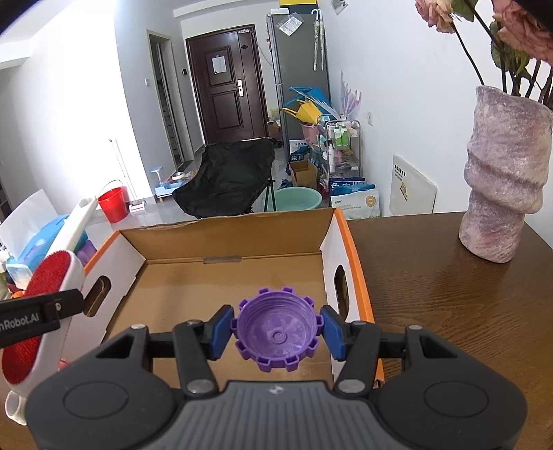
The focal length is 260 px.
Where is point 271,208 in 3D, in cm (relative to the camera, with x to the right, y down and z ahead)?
(-4.2, -26.8, 165.0)

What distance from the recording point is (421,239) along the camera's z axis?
14.07 inches

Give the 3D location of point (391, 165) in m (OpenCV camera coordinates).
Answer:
(0.623, -0.461, 1.261)

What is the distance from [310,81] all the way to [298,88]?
0.388m

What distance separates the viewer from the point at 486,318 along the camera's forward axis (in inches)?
8.78

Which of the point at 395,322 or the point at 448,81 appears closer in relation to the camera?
the point at 395,322

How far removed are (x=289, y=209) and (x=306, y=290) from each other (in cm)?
158.1

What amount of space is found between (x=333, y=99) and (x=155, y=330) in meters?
2.643

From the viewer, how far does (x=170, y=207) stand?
2.420 metres

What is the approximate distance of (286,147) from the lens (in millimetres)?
2742

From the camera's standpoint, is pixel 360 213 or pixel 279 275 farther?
pixel 360 213

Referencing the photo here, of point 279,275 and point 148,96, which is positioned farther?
point 148,96

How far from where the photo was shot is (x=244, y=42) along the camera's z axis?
322.5cm

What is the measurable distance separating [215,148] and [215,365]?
151.5 centimetres

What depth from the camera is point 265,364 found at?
0.397 feet

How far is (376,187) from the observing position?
5.030ft

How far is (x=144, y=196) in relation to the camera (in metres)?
2.524

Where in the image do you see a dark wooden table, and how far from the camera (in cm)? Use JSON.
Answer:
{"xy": [449, 294], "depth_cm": 26.5}

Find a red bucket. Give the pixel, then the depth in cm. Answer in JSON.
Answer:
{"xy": [112, 204], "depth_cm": 225.6}
